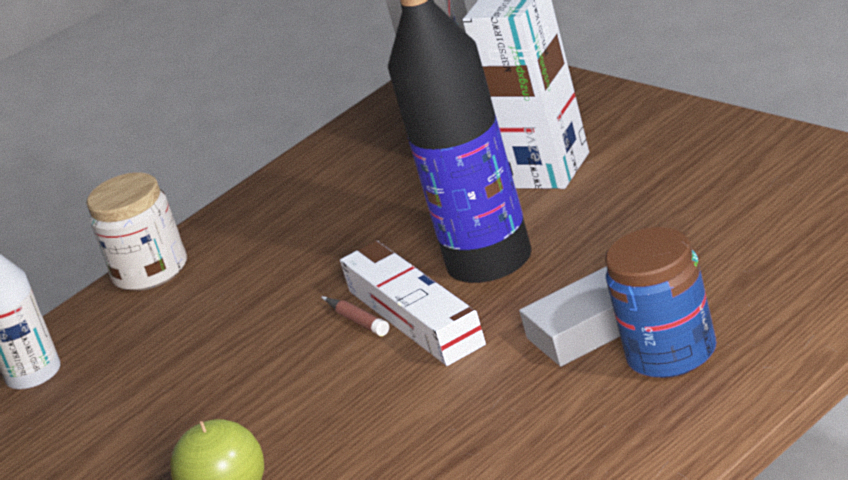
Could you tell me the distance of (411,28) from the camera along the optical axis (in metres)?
2.250

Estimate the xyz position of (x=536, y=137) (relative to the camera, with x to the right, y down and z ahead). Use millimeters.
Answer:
(115, -105, 2458)

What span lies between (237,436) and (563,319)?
0.323m

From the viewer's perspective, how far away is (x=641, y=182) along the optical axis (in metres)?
2.453

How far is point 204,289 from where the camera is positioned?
2492mm

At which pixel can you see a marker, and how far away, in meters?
(359,316), 2.345 meters

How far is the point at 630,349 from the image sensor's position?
2150 millimetres

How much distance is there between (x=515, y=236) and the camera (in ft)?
7.736

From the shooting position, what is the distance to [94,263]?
3.891m

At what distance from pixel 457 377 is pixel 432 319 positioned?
0.203 feet

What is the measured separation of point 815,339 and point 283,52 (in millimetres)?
2364

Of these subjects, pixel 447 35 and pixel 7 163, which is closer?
pixel 447 35

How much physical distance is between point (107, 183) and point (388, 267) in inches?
13.87

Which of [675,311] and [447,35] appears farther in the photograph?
[447,35]

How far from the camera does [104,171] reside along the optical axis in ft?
13.653

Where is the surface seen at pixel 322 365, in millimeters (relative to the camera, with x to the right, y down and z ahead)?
(-98, 121, 2312)

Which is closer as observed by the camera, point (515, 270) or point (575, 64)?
point (515, 270)

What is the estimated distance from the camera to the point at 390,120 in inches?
106.60
